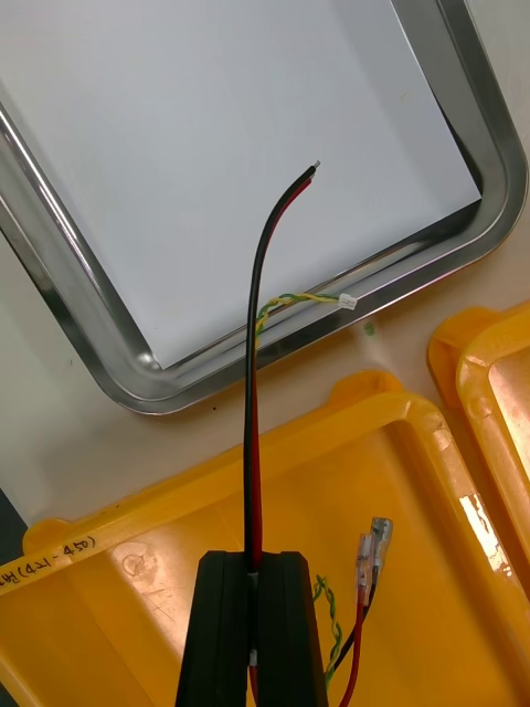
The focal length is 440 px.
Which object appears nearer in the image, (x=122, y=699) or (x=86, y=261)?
(x=86, y=261)

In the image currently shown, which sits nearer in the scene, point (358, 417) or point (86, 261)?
point (358, 417)

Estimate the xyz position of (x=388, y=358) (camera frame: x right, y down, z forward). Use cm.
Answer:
(8.3, 0.3, 27.3)

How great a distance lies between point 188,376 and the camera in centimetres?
26.4

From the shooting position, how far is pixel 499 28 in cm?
22.7

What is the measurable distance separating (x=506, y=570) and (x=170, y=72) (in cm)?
32.3

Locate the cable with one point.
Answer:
[255,331]

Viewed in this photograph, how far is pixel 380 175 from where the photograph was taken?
242 millimetres

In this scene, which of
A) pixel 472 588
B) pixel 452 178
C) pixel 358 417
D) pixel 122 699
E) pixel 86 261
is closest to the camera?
pixel 358 417

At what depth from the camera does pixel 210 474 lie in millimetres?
224

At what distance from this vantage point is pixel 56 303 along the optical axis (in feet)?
0.804

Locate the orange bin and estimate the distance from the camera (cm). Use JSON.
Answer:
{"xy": [166, 519], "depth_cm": 23.2}

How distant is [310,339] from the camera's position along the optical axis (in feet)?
0.793

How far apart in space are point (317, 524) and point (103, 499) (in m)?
0.153

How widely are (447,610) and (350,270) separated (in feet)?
0.826

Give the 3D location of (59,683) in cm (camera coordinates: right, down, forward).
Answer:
(-13.1, 22.0, 28.7)

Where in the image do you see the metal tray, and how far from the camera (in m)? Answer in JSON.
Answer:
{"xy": [464, 238], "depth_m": 0.228}

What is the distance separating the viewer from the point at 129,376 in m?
0.262

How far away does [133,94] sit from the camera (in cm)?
24.4

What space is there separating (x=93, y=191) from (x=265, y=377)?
15.3 centimetres
